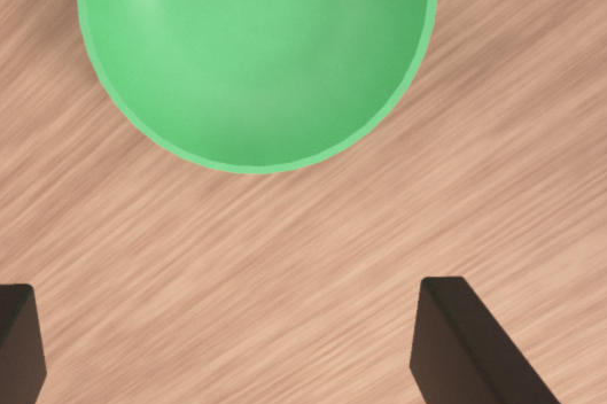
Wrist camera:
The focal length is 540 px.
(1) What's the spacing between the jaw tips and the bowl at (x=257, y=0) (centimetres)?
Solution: 14.3 cm, roughly.
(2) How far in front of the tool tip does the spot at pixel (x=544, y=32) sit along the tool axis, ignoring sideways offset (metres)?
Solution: Around 0.131 m forward.
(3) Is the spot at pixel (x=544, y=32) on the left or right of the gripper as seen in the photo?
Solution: From what I can see, right.
